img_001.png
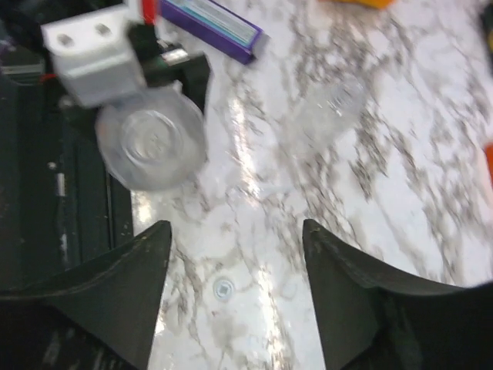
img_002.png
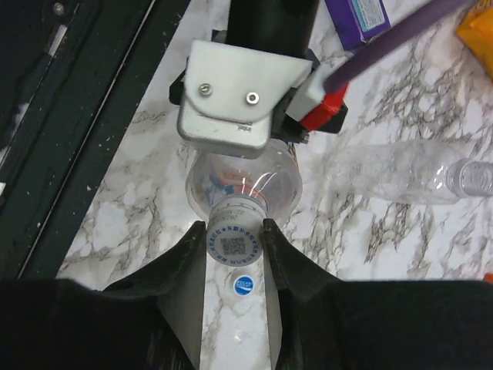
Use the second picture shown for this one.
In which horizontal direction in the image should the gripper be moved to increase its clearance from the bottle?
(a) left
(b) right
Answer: (a)
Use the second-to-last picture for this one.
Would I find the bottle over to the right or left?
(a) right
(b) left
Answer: (b)
